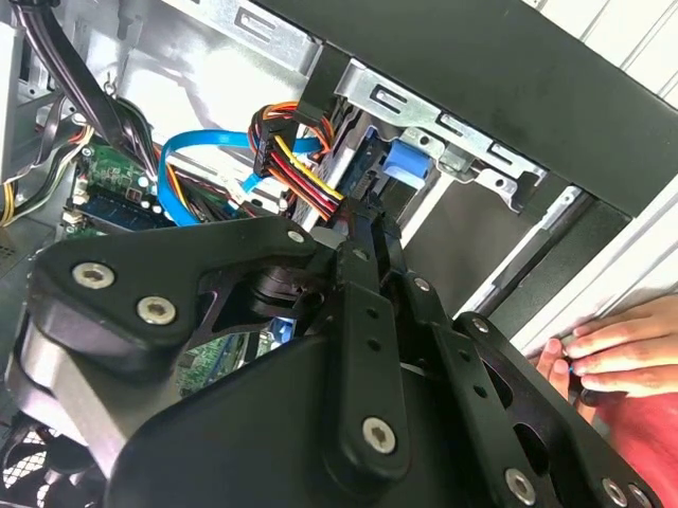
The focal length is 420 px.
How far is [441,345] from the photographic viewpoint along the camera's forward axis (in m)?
0.098

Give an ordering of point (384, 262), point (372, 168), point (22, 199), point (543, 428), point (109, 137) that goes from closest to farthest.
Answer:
point (543, 428)
point (384, 262)
point (372, 168)
point (109, 137)
point (22, 199)

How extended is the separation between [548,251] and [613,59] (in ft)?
0.717

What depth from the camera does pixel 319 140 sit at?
218 millimetres

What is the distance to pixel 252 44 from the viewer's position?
0.423ft

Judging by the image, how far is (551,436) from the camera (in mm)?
97

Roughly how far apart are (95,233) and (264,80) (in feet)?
0.605

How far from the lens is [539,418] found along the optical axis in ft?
0.332

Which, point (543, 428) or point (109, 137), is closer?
point (543, 428)

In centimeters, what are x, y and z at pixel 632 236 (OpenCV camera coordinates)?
(26.4, -1.3, 37.0)

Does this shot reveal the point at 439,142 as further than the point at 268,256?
Yes

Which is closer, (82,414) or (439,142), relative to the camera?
(82,414)

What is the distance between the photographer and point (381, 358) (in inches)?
3.24

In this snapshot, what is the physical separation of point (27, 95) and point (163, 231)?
20.0cm

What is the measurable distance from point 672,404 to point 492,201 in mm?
518

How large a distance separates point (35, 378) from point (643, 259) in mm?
460

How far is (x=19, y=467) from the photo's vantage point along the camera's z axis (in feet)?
1.063

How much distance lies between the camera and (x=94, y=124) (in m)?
0.193

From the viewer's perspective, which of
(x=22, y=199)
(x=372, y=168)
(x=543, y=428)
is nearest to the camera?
(x=543, y=428)

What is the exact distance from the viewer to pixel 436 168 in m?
0.169

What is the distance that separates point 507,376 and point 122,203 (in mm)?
302

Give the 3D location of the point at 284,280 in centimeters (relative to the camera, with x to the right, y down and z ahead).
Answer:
(-1.4, 0.8, 11.3)

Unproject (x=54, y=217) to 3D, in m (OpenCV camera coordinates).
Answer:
(-0.233, -0.028, 0.343)
